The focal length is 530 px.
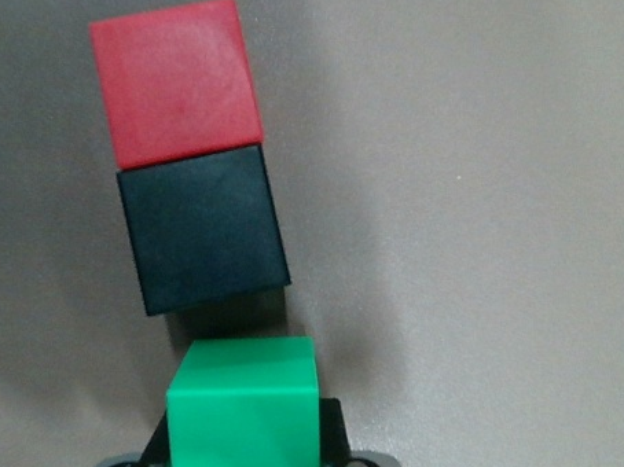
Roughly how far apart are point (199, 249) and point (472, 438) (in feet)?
0.358

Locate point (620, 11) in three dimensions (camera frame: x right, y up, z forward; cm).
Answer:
(10.0, 7.2, 17.5)

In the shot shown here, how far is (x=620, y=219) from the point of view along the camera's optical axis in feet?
0.574

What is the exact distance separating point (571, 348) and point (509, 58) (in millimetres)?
95

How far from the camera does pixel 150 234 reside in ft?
0.392

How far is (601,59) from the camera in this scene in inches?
6.87

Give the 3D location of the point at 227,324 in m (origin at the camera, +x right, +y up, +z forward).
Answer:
(-0.026, -0.028, 0.161)

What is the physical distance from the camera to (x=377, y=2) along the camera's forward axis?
6.55 inches

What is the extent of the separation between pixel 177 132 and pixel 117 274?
5.8 cm

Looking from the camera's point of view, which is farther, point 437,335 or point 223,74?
point 437,335

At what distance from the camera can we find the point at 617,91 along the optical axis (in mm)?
175

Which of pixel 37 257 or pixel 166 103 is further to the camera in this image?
pixel 37 257

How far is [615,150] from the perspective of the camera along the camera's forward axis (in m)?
0.175

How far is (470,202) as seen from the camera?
0.556 feet

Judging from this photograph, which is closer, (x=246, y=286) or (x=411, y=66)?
(x=246, y=286)

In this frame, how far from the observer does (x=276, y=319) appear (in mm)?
162

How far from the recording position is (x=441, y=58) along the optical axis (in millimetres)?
169

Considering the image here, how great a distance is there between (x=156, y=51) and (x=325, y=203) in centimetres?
6.8

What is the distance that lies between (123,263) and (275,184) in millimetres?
52

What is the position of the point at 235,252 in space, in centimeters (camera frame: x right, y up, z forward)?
(-1.8, -0.4, 12.1)

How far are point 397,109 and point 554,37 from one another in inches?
2.24
